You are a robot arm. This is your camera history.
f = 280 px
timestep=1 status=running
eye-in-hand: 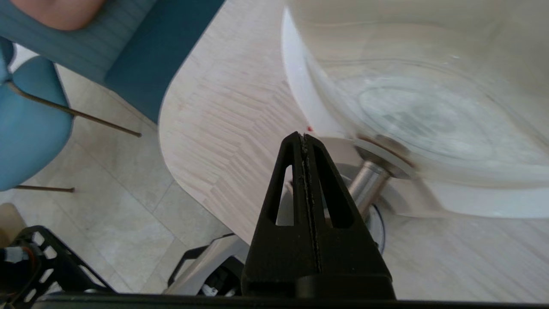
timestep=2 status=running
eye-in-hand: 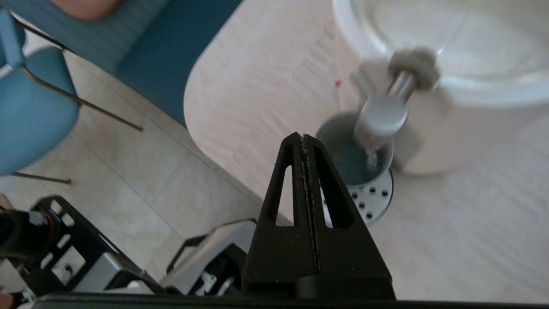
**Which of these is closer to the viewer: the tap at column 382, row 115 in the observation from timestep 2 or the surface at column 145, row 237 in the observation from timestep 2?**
the tap at column 382, row 115 in the observation from timestep 2

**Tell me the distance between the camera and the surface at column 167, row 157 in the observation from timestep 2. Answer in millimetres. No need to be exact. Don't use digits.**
one thousand four hundred ninety-seven millimetres

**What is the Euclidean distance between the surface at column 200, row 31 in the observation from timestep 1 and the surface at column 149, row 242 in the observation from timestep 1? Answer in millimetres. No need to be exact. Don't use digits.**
one thousand sixty-eight millimetres

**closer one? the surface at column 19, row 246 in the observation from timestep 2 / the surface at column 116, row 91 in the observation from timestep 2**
the surface at column 19, row 246 in the observation from timestep 2

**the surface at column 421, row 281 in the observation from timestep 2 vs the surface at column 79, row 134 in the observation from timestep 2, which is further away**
the surface at column 79, row 134 in the observation from timestep 2

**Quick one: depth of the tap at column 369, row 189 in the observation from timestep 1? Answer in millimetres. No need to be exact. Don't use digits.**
one hundred twenty-eight millimetres

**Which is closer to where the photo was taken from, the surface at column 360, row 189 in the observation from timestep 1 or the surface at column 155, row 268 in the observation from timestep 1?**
the surface at column 360, row 189 in the observation from timestep 1

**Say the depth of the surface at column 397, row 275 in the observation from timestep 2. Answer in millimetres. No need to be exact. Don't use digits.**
three hundred fifty-three millimetres

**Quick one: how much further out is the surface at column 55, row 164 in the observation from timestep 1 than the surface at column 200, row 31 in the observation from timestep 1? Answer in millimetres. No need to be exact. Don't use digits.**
nine hundred thirty-five millimetres

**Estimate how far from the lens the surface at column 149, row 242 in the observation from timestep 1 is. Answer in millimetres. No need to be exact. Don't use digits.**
one thousand three hundred ninety-nine millimetres

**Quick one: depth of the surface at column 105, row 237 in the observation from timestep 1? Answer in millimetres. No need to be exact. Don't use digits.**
one thousand five hundred twelve millimetres

